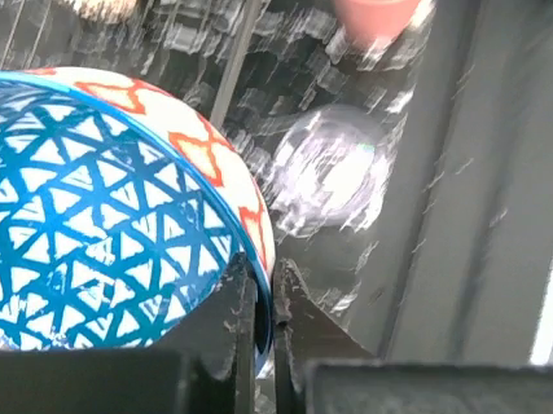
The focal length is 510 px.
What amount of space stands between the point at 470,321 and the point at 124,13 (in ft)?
1.40

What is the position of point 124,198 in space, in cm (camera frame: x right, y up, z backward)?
(-5.4, 0.3, -18.0)

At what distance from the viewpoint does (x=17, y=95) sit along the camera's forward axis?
5.48 inches

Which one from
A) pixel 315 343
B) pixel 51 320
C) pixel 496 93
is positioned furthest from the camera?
pixel 496 93

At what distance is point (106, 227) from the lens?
0.600 ft

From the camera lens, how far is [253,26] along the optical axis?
46.3 centimetres

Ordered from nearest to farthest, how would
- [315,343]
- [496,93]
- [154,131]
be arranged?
[315,343] → [154,131] → [496,93]

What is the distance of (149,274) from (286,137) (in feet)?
0.96

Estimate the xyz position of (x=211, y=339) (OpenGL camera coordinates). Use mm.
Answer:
(-11, -22, -84)

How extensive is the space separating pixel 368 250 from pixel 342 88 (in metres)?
0.15

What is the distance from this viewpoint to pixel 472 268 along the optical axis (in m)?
0.43

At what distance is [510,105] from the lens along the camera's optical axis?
42.8 cm

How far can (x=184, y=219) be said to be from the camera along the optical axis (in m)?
0.18

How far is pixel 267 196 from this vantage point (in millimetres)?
462

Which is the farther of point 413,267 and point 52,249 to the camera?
point 413,267

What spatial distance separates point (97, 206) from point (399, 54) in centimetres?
34.2

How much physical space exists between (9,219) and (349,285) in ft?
1.07

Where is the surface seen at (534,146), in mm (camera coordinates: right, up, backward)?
(218, 51, -425)

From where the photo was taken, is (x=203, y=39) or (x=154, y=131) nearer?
(x=154, y=131)

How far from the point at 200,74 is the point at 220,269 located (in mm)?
333

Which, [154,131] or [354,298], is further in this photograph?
[354,298]

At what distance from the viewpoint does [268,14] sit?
0.46 m

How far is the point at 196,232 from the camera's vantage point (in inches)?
6.94
